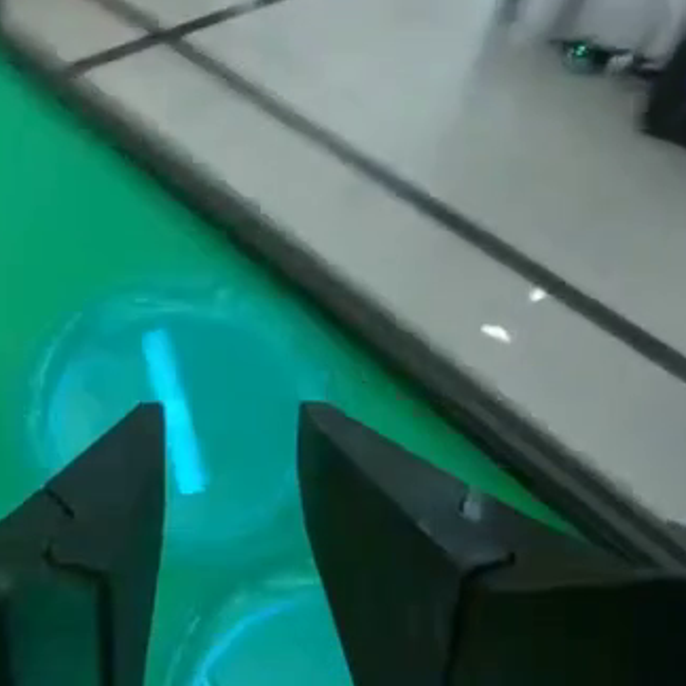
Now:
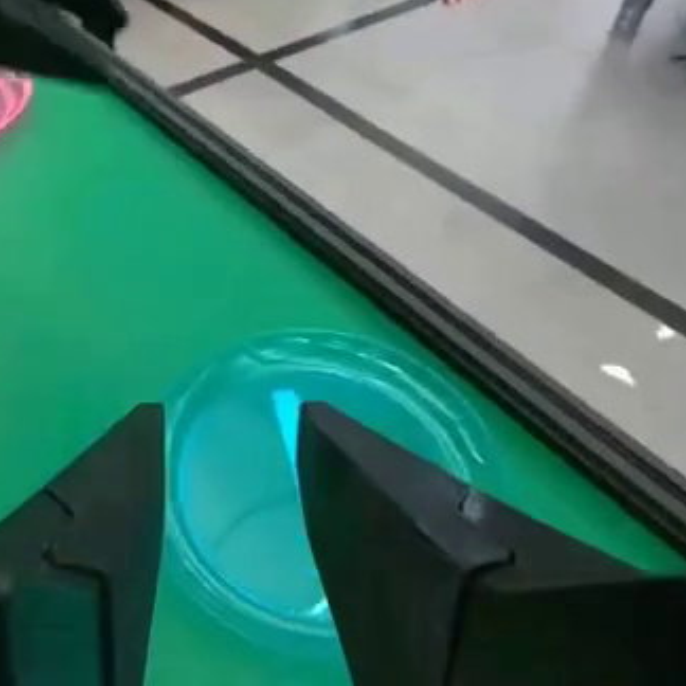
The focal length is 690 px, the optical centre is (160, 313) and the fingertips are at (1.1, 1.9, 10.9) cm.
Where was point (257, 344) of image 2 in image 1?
[130, 290]
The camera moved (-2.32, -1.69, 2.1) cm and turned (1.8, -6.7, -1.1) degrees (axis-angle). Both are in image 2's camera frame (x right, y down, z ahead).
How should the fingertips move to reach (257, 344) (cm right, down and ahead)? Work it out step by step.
Match in image 1: (130, 290)
Lens distortion: small
With the camera's turn undone = (130, 290) rotated by (-1.8, 6.7, 1.1) degrees = (211, 312)
Parallax in x = 211 − 257 = -46 px
Pixels from centre = 211 − 160 = 51 px
Depth = (focal length × move right − pixels from centre × move ahead) ÷ parallax = (690 × (-2.32) − 51 × 2.1) ÷ (-46) = (-1600.8 − 107.1) ÷ (-46) = -1707.9 ÷ (-46) = 37.1 cm
Right of the camera = (x − centre x) × depth ÷ focal length = (257 − 160) × 37.1 ÷ 690 = 5.2 cm
Down from the camera = (y − centre y) × depth ÷ focal length = (344 − 313) × 37.1 ÷ 690 = 1.7 cm
Offset = (right, down, depth) − fingertips = (5.2, 1.7, 37.1) − (1.1, 1.9, 10.9) = (4.1, -0.2, 26.2) cm
Between the fingers? no
